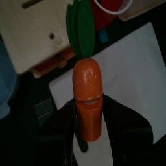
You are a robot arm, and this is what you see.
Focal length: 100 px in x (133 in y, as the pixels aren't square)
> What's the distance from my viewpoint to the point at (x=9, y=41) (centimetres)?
16.5 centimetres
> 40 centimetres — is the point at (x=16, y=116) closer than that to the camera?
Yes
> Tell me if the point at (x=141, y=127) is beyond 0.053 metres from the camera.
Yes
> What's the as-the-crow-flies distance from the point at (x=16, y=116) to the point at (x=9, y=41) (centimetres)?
16.7 centimetres
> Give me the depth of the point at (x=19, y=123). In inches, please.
10.6 inches
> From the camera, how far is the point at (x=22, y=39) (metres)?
0.169 metres
